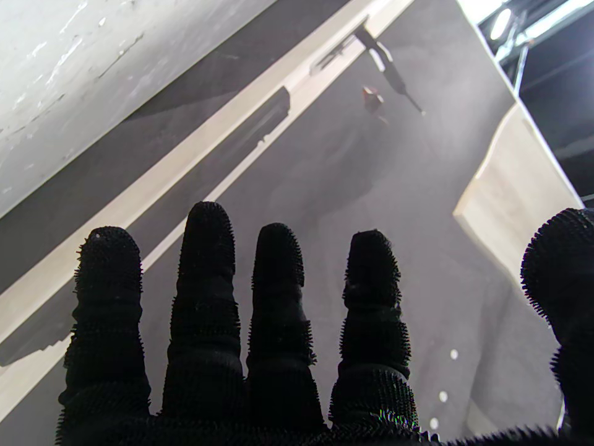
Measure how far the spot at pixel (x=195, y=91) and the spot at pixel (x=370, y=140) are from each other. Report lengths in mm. about 377 mm
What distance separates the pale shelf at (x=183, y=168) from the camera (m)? about 0.523 m
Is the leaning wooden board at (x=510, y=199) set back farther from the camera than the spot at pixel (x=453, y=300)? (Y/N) Y
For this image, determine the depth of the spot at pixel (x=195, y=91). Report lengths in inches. about 21.9 in
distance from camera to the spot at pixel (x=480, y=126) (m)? about 0.946 m
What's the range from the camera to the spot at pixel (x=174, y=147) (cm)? about 52.2 cm
